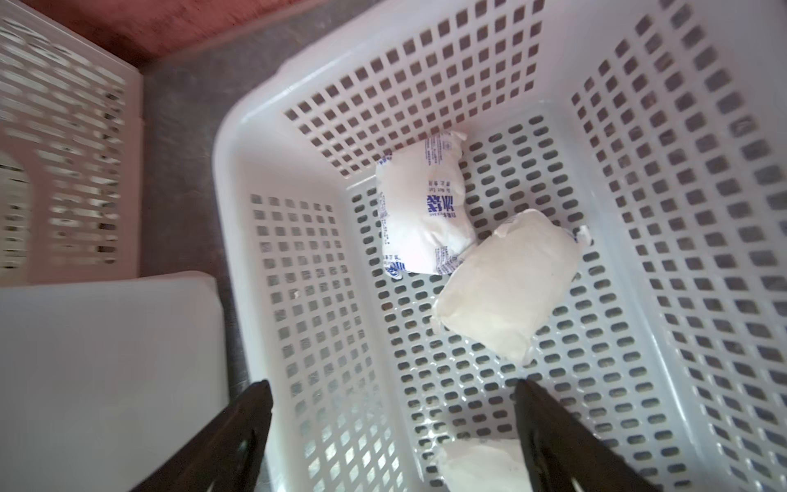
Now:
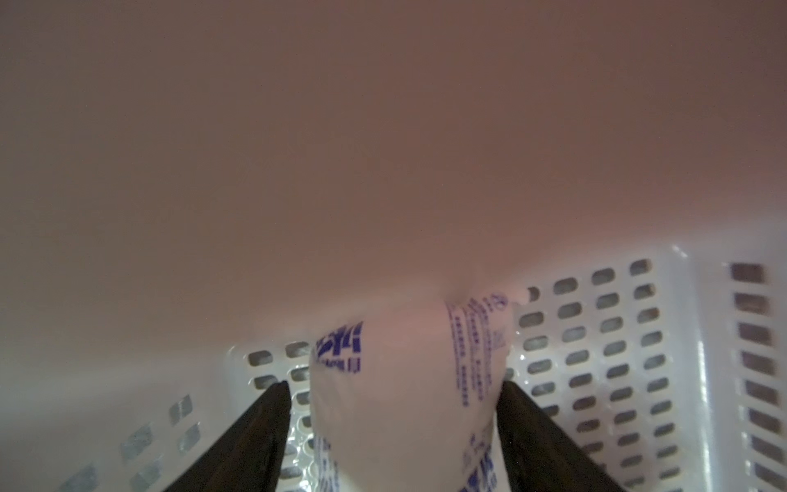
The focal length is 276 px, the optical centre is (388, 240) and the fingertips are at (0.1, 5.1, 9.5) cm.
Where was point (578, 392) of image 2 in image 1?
[512, 190]
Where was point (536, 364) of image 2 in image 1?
[485, 179]
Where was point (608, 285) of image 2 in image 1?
[519, 132]
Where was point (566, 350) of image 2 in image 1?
[500, 169]
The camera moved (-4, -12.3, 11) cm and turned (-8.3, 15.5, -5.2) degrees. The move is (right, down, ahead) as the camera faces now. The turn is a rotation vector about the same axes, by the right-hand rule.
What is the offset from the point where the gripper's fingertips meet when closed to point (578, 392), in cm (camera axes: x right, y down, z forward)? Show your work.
Match in image 1: (512, 190)
Lens distortion: small
With the camera's turn undone = (512, 190) rotated by (8.3, -15.5, 5.2) degrees = (438, 161)
Disparity in y = 161 − 392 = -231 px
Pixels from centre = 161 − 240 = -79 px
Depth = (focal length × move down − pixels from centre × move ahead) ÷ disparity = (276 × (-12.3) − (-79) × 11) ÷ (-231) = (-3394.8 − (-869)) ÷ (-231) = -2525.8 ÷ (-231) = 10.9 cm
Right of the camera ≈ 7.5 cm
Down from the camera ≈ 5.6 cm
Offset = (right, down, depth) − fingertips = (7.5, 5.6, 10.9) − (0.1, 5.1, 9.5) = (7.4, 0.5, 1.4) cm
Is that point where the fingertips would close? no
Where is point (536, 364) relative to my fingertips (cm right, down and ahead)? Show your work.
Match in image 1: (485, 179)
Lens distortion: small
With the camera's turn undone = (485, 179) rotated by (8.3, -15.5, 5.2) degrees = (416, 146)
Disparity in y = 146 − 364 = -218 px
Pixels from centre = 146 − 240 = -94 px
Depth = (focal length × move down − pixels from centre × move ahead) ÷ disparity = (276 × (-12.3) − (-94) × 11) ÷ (-218) = (-3394.8 − (-1034)) ÷ (-218) = -2360.8 ÷ (-218) = 10.8 cm
Right of the camera ≈ 5.8 cm
Down from the camera ≈ 4.5 cm
Offset = (right, down, depth) − fingertips = (5.8, 4.5, 10.8) − (0.1, 5.1, 9.5) = (5.7, -0.6, 1.3) cm
Is that point where the fingertips would close? no
